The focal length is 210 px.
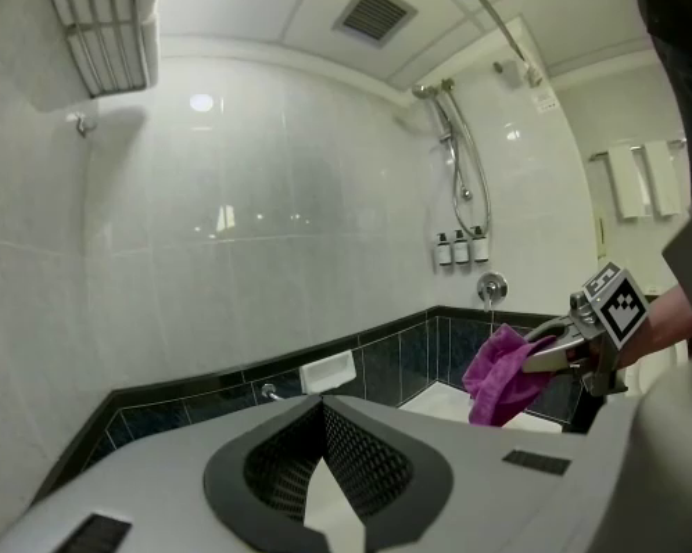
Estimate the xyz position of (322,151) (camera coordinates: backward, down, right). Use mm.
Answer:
(-767, -497, -82)

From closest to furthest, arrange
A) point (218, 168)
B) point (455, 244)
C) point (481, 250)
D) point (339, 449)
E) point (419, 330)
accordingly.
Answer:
point (339, 449) → point (218, 168) → point (481, 250) → point (455, 244) → point (419, 330)

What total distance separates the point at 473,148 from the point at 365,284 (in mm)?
829

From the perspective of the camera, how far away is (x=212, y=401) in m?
0.512

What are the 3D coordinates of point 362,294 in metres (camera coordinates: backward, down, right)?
(-0.851, 0.072, 0.068)

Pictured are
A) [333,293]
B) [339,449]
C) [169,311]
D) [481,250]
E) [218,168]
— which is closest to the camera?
[339,449]

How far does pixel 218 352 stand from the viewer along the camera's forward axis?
53.7 centimetres

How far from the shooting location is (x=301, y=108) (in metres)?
0.723

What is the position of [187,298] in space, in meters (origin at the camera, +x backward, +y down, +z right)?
(-0.496, 0.059, -0.448)

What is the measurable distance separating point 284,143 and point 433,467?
2.855ft

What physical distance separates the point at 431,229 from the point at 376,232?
16.52 inches

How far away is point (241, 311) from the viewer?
23.07 inches

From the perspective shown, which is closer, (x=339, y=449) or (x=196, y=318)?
(x=339, y=449)

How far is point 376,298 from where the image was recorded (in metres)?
0.896

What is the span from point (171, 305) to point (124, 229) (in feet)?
0.871

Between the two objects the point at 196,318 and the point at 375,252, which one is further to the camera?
the point at 375,252

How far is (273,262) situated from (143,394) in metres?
0.589

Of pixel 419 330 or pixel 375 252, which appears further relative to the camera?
pixel 419 330

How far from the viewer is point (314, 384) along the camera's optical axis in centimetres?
68.0

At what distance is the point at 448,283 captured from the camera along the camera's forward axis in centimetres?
109.5

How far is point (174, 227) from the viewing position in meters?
0.478

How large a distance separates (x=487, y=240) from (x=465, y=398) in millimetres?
835

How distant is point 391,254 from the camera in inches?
37.59
